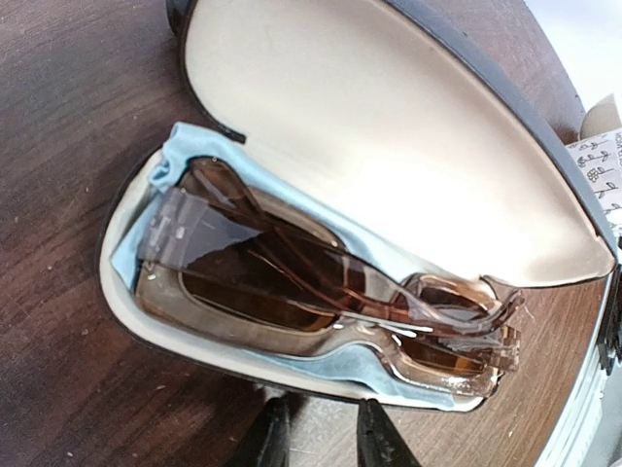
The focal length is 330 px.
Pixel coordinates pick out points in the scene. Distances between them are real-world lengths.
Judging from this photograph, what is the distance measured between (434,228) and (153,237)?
82mm

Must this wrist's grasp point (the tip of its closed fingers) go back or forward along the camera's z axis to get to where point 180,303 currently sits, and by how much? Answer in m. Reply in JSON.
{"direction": "back", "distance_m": 0.021}

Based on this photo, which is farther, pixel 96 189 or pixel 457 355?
pixel 457 355

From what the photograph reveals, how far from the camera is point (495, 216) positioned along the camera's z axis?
86mm

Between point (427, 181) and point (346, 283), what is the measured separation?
0.117ft

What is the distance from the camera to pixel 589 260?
81mm

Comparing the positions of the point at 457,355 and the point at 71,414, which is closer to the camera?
the point at 71,414

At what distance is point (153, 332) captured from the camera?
67mm

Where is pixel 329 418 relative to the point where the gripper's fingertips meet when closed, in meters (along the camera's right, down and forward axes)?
(0.003, 0.012, 0.017)

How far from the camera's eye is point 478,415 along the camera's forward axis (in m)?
0.148

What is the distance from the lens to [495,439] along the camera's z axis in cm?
15.4

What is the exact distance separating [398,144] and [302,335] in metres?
0.055

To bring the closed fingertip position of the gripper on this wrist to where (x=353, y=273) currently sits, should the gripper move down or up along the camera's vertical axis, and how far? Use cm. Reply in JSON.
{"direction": "up", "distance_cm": 4.4}

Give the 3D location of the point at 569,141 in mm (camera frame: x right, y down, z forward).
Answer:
(257, -104, 258)

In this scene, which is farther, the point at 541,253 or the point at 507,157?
the point at 541,253

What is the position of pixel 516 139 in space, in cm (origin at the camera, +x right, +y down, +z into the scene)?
(4.4, -2.3, 6.2)

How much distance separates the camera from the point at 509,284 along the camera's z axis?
0.115 m

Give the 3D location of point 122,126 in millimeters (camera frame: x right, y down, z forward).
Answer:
(-64, -38, 90)

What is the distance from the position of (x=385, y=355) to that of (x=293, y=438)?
0.153ft

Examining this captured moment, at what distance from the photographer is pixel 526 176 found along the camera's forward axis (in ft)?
0.226

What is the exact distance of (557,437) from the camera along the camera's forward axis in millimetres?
196

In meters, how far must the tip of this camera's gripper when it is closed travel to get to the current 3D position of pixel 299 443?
0.024

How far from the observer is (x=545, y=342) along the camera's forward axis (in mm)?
188

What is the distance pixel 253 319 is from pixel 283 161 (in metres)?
0.043
